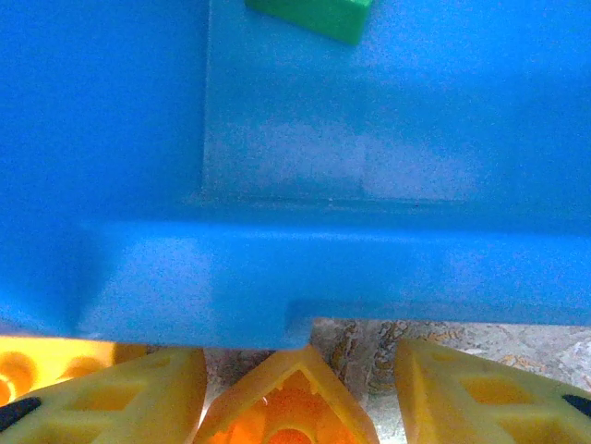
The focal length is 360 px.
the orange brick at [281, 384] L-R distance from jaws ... Left by 0.5 centimeters
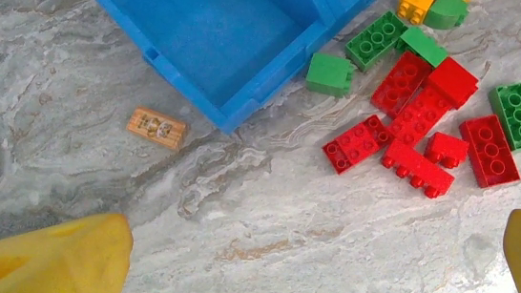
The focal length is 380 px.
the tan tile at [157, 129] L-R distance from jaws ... Left by 16.2 centimeters
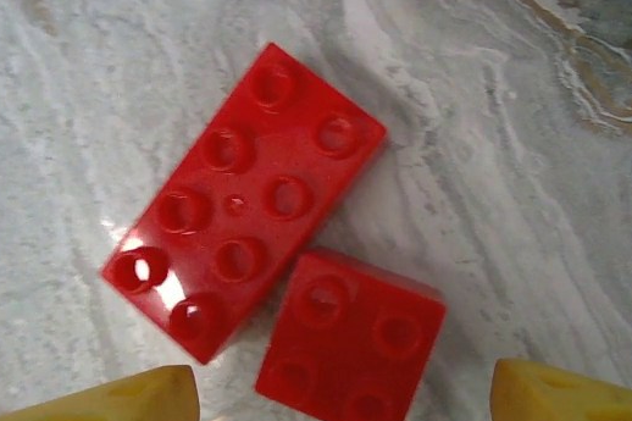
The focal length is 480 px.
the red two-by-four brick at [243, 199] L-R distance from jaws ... Left by 2.1 centimeters
